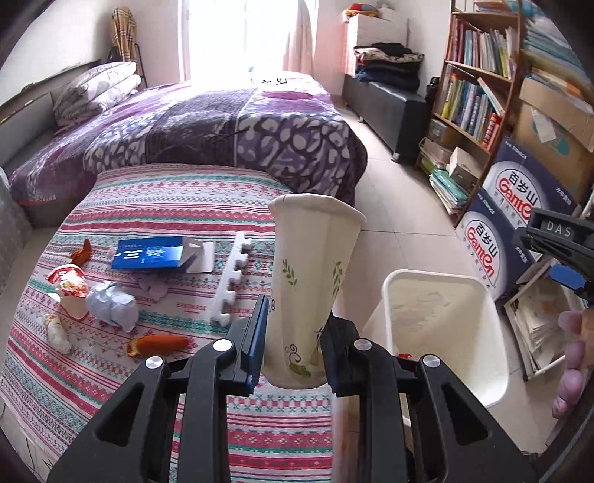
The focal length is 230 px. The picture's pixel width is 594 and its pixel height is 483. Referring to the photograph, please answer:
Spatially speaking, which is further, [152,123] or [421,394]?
[152,123]

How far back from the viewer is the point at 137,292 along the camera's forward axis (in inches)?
10.14

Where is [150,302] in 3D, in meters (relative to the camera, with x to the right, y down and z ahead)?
(-0.186, 0.073, 0.251)

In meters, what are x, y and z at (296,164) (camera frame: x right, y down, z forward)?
(0.010, -0.188, 0.507)

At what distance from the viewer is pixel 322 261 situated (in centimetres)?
8.3

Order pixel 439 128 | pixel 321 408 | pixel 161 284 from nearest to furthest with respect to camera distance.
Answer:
pixel 321 408
pixel 161 284
pixel 439 128

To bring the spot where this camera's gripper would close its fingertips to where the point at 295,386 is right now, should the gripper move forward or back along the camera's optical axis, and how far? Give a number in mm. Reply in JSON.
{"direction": "back", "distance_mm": 45}

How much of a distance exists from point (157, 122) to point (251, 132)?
29.7cm

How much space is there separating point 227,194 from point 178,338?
27.0 cm

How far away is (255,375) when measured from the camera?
0.229 feet

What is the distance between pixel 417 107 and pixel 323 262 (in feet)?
3.929

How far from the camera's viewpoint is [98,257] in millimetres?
286

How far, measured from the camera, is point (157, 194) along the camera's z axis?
1.278 ft

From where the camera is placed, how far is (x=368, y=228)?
754 mm

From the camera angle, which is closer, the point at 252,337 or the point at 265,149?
the point at 252,337

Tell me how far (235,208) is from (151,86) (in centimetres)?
271.7

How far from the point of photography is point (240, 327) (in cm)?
9.0

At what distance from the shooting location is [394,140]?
1048 millimetres

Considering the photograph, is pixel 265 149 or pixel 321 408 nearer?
pixel 321 408

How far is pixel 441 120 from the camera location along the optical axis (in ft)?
2.706

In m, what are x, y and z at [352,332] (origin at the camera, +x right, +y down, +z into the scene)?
(0.025, 0.036, 0.088)

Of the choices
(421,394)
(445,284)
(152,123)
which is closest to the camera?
(421,394)

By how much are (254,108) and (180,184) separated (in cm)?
30.9

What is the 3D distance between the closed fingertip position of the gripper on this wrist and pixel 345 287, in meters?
0.490

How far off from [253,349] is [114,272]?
0.326 metres

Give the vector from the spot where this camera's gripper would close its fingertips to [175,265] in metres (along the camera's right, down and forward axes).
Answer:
(-0.139, -0.012, 0.116)

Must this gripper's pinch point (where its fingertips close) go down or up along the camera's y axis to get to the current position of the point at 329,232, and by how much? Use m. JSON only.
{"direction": "up", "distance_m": 0.040}
